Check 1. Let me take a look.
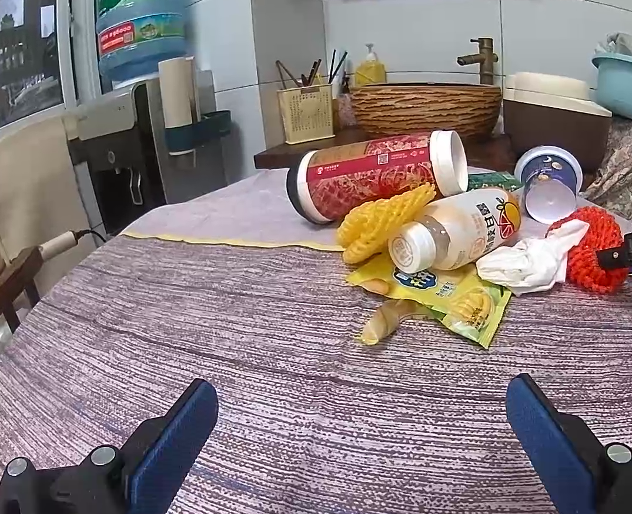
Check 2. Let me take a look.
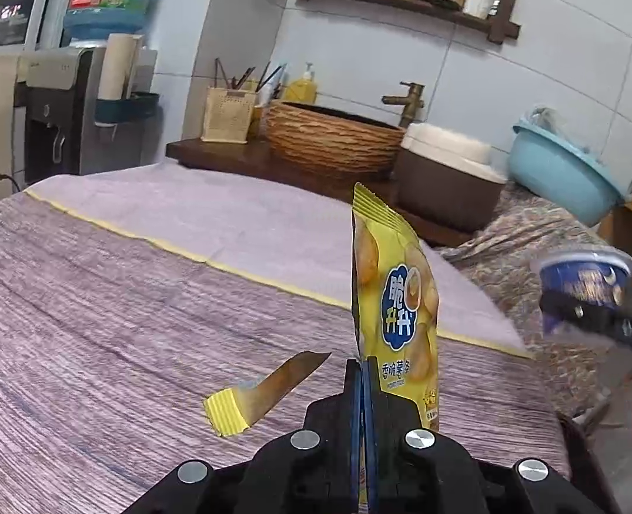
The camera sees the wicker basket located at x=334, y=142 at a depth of 30.4 in.
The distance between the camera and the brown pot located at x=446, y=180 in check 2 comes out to 25.9 in.
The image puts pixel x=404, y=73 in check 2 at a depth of 40.6 in.
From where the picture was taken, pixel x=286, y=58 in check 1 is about 36.9 in away.
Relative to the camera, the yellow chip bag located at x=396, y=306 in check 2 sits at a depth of 5.5 in.
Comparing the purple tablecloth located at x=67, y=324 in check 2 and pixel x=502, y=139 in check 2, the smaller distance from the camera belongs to the purple tablecloth located at x=67, y=324 in check 2.
